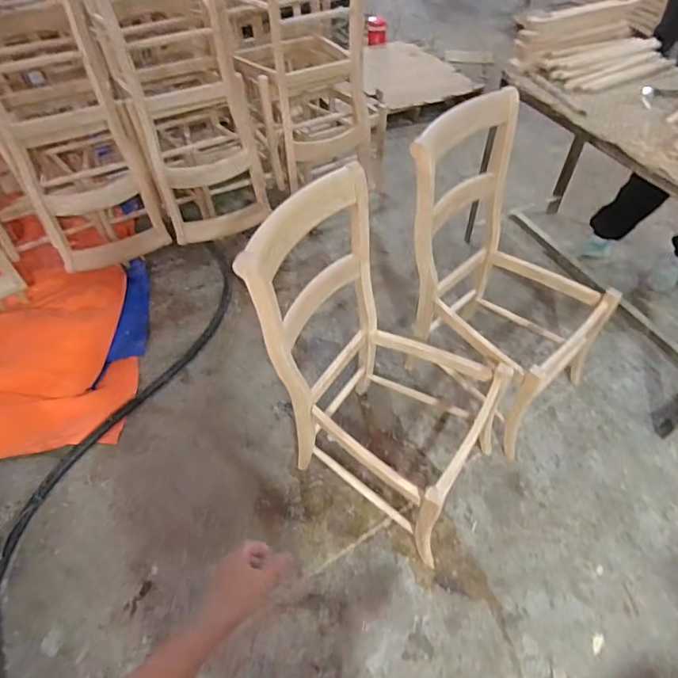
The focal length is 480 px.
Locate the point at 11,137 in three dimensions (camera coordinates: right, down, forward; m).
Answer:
(-1.110, -0.683, 1.615)

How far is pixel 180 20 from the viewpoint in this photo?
216.4 cm

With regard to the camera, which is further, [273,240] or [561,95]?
[561,95]

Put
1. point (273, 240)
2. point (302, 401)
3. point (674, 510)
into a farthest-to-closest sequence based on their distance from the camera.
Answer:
point (674, 510) > point (302, 401) > point (273, 240)

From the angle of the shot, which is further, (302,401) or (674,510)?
(674,510)

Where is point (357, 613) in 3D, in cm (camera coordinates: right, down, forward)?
(5.3, 78.0, 135.5)

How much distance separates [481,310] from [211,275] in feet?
3.989

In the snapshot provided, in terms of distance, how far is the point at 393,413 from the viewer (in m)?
1.755

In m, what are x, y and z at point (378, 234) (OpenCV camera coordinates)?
(0.202, -0.531, 2.414)

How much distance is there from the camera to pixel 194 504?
153.5 cm

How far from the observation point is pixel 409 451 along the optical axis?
64.94 inches

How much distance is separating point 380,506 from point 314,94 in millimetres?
1993

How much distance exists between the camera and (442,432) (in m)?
1.716

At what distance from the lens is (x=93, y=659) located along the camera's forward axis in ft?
4.187

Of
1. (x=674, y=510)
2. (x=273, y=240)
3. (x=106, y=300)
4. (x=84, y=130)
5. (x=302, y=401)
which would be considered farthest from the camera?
(x=106, y=300)

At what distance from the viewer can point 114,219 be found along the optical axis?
219.4 cm

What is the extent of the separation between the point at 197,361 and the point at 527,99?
1538mm

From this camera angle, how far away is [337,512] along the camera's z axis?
1.532 meters

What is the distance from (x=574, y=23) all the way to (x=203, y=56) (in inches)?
55.75

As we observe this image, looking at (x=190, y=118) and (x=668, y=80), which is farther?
(x=190, y=118)

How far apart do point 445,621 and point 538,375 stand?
0.734 m

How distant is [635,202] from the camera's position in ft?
6.625

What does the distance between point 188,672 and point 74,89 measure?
2140 mm
